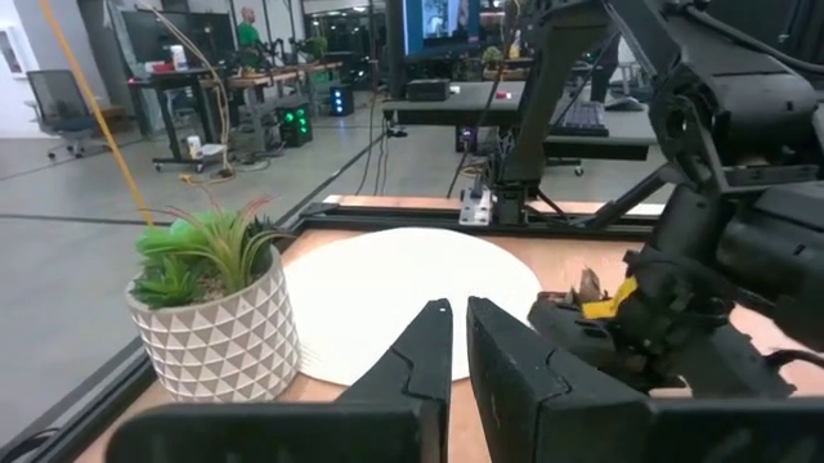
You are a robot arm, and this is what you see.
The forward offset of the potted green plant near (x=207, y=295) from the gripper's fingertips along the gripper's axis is 0.21 metres.
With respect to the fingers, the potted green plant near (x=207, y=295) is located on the left.
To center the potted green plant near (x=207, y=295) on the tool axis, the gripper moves 0.19 metres left and 0.11 metres down.
